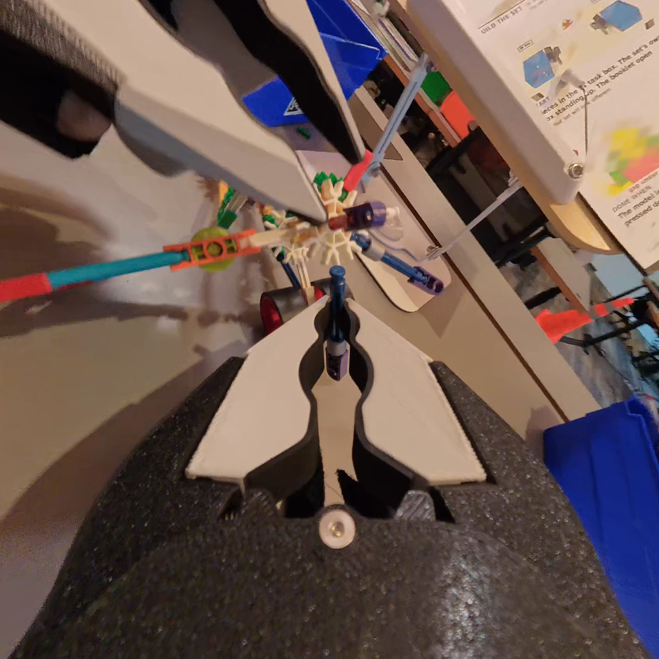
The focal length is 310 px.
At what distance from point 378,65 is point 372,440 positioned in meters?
2.154

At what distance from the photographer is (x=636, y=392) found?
381.2cm

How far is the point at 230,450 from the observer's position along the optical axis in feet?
0.224

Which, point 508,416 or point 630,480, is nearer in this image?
point 630,480

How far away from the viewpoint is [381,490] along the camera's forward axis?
0.073 m

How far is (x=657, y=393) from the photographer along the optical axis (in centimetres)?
405.4

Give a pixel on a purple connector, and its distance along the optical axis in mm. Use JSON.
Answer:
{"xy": [338, 366], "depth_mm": 151}

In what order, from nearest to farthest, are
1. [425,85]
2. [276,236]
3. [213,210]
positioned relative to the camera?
[276,236] < [213,210] < [425,85]

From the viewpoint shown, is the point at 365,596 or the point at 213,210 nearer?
the point at 365,596

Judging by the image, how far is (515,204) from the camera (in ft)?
4.008

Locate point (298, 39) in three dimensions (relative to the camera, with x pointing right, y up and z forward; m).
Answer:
(-0.009, 0.090, 0.097)

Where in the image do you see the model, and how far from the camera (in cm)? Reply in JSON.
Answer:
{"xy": [329, 239], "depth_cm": 14.3}

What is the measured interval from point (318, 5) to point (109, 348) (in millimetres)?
499

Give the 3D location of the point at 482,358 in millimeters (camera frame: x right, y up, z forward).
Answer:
(193, -38, 381)

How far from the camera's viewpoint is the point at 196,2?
0.102m

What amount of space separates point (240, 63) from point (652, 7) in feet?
1.174

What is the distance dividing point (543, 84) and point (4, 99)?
1.094ft

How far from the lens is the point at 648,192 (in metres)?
0.229

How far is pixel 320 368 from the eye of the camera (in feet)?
0.347

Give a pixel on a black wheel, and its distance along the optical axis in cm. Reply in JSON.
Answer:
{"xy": [278, 307], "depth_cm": 18.7}
